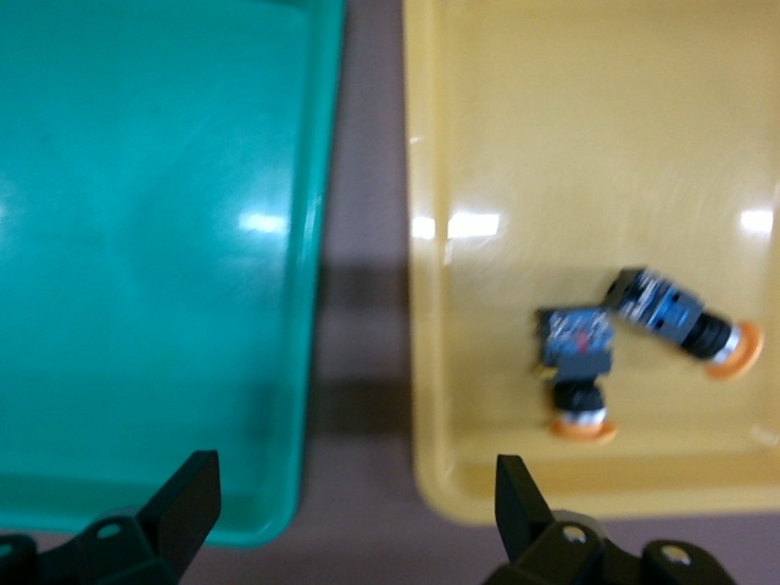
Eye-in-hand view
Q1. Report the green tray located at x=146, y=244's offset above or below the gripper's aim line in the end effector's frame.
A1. 0.076 metres up.

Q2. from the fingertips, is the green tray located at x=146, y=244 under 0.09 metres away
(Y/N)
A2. N.

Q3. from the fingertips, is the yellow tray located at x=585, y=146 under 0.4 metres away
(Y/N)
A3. Y.

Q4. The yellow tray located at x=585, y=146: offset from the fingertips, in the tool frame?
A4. 0.127 metres to the right; 0.134 metres up; 0.132 metres forward.

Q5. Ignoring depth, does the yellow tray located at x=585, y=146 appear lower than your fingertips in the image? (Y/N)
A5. N.

